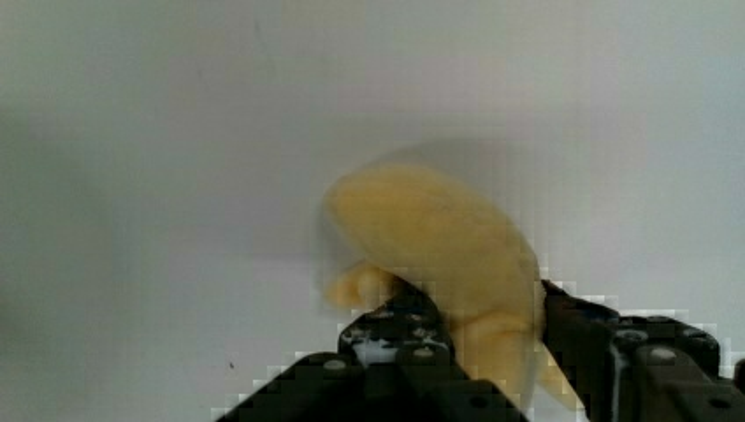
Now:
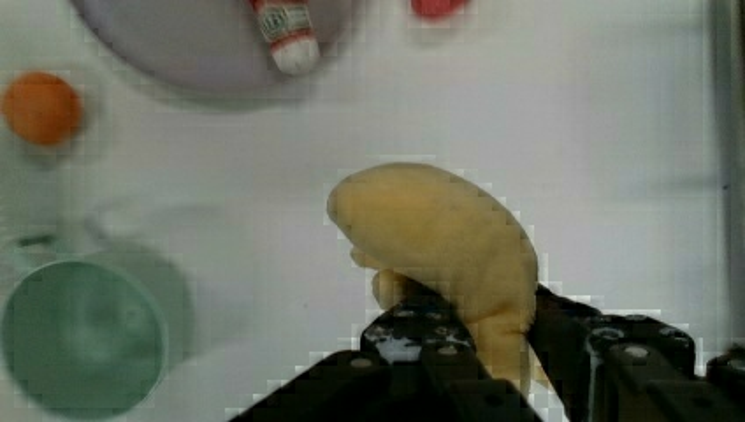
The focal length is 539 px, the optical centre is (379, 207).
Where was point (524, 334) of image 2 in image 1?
moved
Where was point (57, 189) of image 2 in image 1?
out of view
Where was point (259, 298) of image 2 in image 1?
out of view
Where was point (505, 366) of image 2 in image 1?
moved
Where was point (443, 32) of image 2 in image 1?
out of view
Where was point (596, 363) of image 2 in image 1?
on the gripper
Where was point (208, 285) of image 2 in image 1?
out of view
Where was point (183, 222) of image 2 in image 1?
out of view
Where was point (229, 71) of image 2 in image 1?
out of view
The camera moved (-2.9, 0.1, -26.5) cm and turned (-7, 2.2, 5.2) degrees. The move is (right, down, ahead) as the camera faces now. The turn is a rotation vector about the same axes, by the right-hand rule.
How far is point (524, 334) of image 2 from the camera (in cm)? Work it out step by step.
Match in image 1: it moved, so can't triangulate
Estimated depth ≈ 15.4 cm
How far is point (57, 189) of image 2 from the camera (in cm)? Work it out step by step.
Match in image 1: out of view, so can't triangulate
Estimated depth ≈ 43.5 cm
